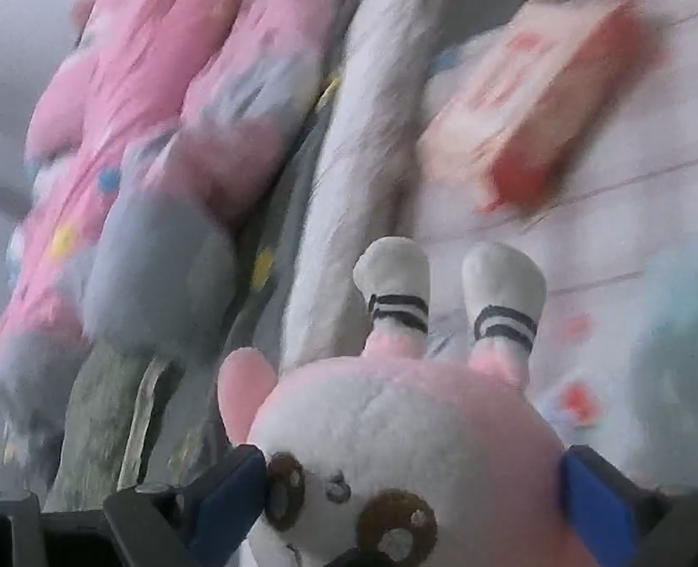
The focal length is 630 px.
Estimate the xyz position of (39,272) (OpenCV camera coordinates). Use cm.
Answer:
(-68.6, -3.2, 127.2)

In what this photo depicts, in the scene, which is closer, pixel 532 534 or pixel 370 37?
pixel 532 534

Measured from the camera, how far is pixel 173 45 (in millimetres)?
1221

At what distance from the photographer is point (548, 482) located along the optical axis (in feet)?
0.387

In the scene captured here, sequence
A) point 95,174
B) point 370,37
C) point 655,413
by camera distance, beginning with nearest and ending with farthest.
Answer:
point 655,413
point 370,37
point 95,174

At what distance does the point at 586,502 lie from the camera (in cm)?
10.6

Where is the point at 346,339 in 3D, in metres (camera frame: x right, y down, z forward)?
(-0.002, 0.042, 0.477)

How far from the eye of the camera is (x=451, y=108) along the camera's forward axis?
1.670ft

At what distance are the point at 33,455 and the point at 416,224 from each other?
3.346 feet

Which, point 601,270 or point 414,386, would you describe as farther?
point 601,270

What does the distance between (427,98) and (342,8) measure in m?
0.337

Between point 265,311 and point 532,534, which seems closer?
point 532,534

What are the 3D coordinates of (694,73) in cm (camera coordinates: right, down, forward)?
(24.0, -15.4, 38.1)

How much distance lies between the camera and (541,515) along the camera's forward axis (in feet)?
0.375

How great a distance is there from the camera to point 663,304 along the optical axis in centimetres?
23.7

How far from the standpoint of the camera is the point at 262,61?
0.809m

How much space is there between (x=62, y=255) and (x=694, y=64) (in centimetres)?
118.0

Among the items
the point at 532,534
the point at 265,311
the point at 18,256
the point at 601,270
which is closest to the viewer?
the point at 532,534

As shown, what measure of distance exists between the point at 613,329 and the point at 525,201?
0.434 feet

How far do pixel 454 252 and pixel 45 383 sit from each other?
0.753 m

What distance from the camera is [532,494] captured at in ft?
0.378

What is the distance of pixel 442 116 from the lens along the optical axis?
0.511 m

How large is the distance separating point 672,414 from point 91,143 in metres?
1.327
